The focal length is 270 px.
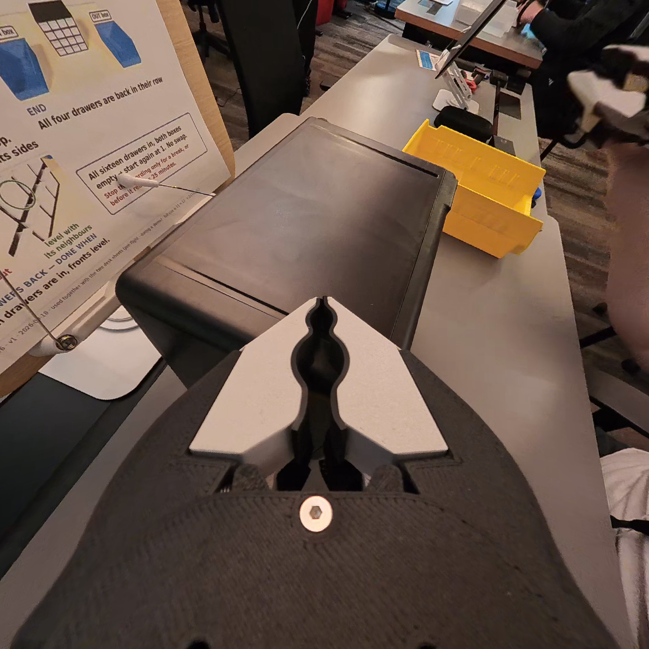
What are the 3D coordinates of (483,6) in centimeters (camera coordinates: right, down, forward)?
(79.8, -160.1, 137.0)

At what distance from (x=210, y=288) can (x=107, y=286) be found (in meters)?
0.128

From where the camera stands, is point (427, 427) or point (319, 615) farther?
point (427, 427)

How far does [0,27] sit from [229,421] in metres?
0.255

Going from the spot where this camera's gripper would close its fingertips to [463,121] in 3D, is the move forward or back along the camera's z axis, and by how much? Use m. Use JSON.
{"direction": "forward", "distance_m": 0.726}

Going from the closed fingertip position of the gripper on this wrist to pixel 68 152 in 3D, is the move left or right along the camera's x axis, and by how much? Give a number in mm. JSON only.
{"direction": "left", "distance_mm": 175}

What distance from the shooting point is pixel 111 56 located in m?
0.197

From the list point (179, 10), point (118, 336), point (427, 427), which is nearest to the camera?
point (427, 427)

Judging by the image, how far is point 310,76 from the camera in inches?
103.86

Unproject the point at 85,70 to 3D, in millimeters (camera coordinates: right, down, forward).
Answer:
(-163, -173, 185)

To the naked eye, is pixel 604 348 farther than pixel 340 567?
Yes

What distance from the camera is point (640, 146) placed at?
329 millimetres

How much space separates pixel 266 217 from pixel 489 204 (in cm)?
47.2

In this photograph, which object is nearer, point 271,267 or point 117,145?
point 271,267

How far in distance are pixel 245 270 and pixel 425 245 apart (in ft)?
0.431

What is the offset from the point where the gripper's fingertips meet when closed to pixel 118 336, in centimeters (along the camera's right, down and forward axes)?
(-25.5, 3.0, 18.5)

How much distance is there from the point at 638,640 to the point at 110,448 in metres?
0.595

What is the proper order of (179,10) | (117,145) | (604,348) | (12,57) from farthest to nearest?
1. (604,348)
2. (179,10)
3. (117,145)
4. (12,57)

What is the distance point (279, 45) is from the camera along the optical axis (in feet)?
2.759

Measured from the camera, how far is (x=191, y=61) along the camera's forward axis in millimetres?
255

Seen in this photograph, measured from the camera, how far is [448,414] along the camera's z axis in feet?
0.240

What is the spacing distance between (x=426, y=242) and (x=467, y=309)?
0.324m

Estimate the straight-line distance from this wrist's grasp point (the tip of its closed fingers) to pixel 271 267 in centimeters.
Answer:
3.9

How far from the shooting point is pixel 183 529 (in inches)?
1.91

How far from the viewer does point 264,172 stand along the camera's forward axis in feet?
0.699

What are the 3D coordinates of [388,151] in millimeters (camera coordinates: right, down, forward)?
(62, -168, 265)

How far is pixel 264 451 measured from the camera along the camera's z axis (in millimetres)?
67
